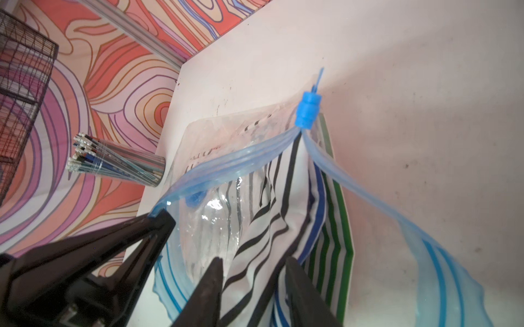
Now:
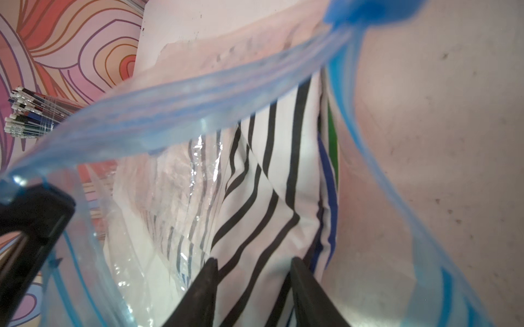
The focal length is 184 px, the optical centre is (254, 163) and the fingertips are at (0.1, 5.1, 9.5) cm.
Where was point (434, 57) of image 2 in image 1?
[399, 165]
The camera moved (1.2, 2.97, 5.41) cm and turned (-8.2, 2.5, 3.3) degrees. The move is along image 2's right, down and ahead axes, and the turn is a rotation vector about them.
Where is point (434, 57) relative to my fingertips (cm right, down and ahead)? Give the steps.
In image 1: (399, 165)
Lens distortion: small, but non-square pixels can throw off triangulation
Depth: about 10.8 cm
Right of the camera: about 10.6 cm
Down from the camera: about -5.9 cm
Offset = (right, down, depth) - fingertips = (10.6, -5.9, 10.8) - (0.1, 5.1, 9.5) = (10.5, -11.0, 1.3) cm
Would closing now pinch that exact spot? no
